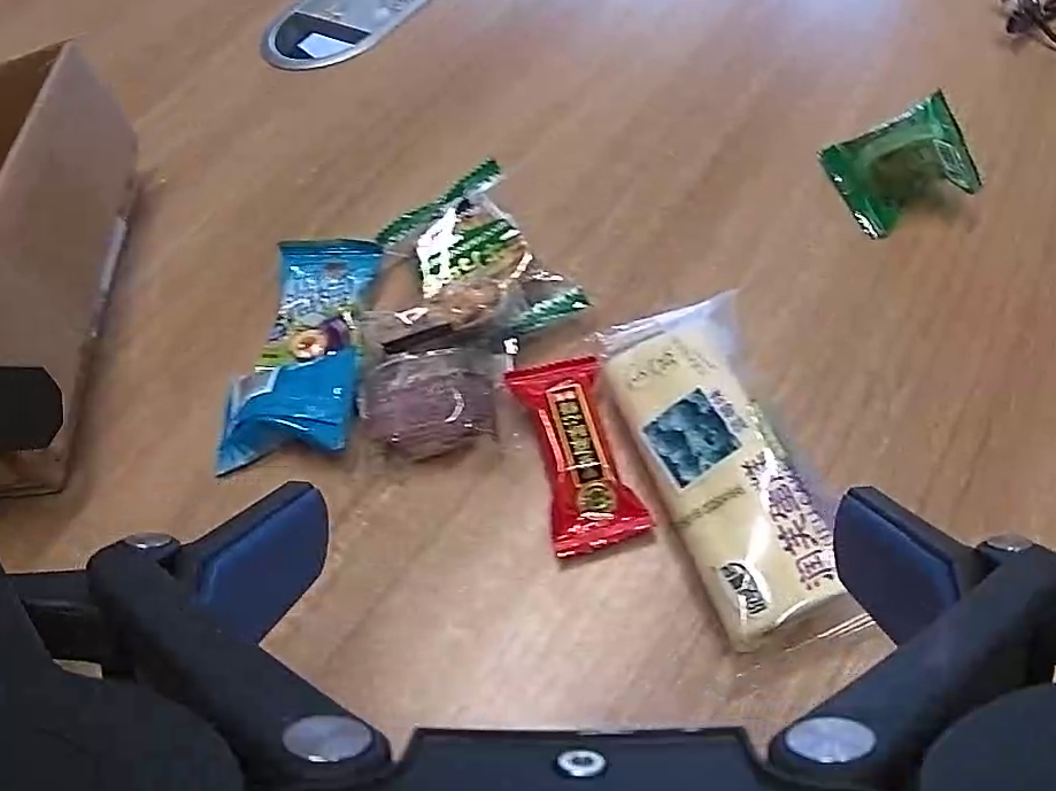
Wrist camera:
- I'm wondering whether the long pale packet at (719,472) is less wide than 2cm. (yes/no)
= No.
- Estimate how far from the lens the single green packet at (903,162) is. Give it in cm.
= 34.9
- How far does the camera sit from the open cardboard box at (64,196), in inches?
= 13.0
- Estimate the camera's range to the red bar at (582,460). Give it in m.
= 0.288
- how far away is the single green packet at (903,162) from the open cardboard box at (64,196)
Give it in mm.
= 368
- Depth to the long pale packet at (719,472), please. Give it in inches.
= 10.5
